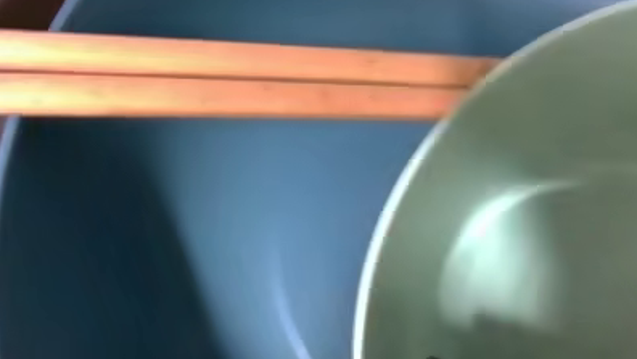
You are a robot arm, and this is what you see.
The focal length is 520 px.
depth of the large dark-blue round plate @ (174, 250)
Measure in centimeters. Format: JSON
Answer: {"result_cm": 13.2}
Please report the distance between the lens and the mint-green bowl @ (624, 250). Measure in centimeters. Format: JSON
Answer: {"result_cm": 11.7}
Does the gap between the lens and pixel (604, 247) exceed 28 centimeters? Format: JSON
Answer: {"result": false}
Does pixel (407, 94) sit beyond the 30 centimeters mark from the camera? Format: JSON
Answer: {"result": false}
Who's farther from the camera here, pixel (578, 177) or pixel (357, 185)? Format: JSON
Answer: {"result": "pixel (357, 185)"}
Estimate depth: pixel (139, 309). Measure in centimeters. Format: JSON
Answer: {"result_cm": 12.0}
